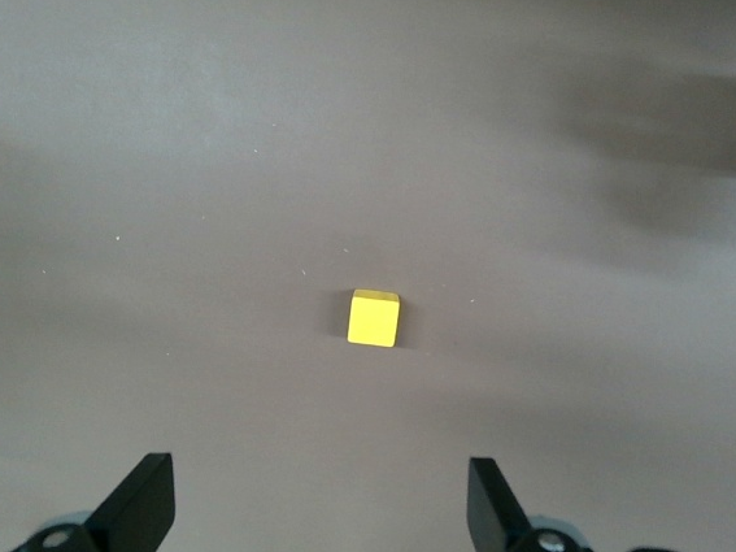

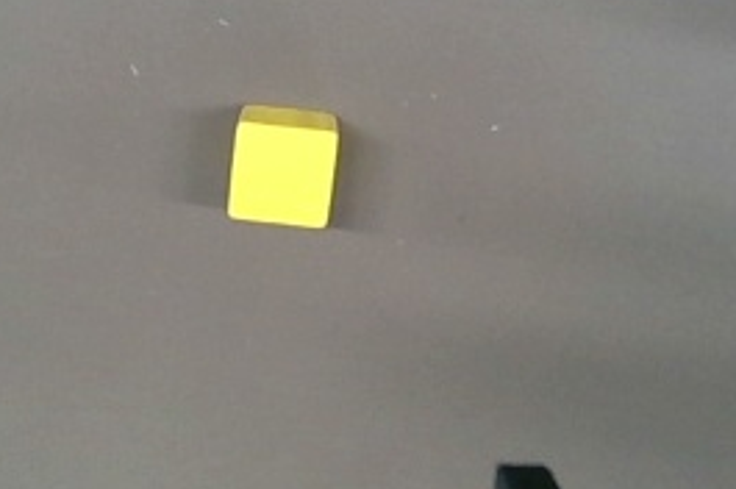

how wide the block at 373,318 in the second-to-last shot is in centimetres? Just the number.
5.4
